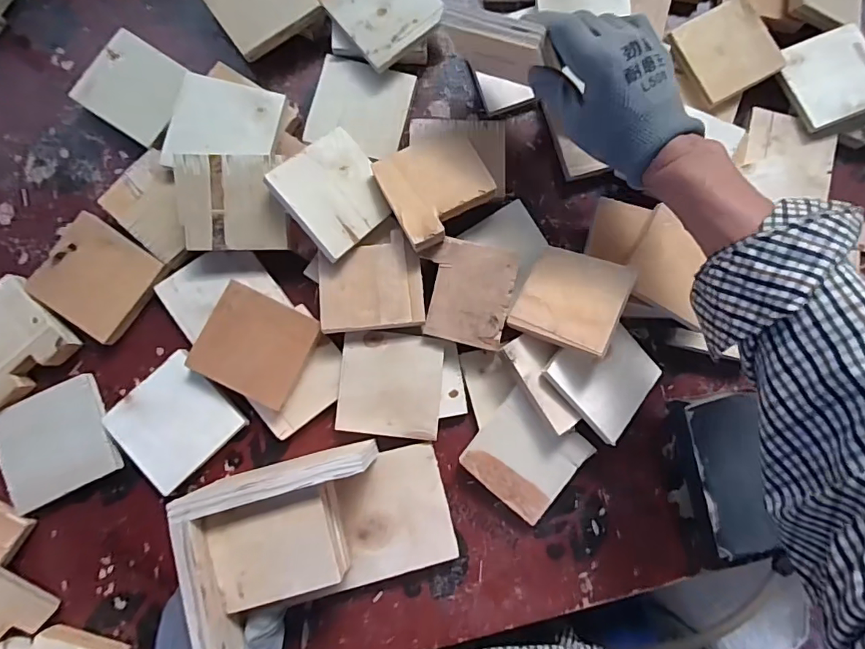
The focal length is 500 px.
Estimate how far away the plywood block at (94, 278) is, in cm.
45.0
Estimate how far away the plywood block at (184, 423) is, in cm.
44.2
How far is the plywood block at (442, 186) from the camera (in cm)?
44.7
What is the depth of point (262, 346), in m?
0.433
